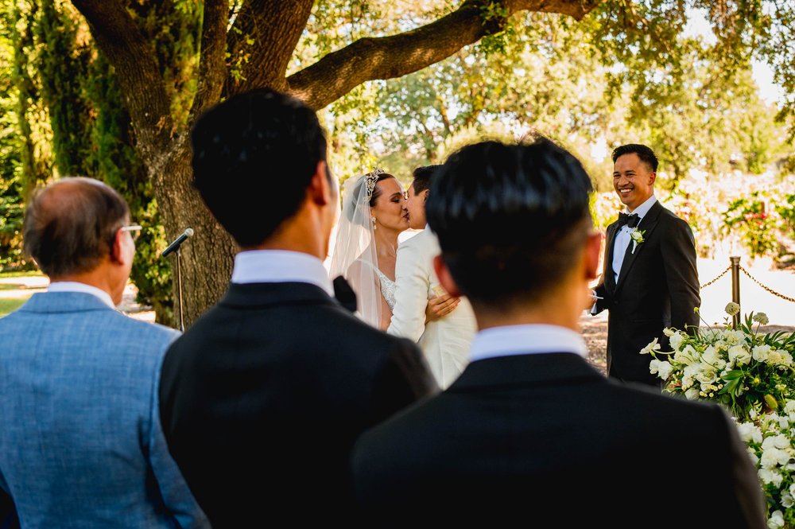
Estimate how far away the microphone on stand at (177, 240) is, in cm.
418.8
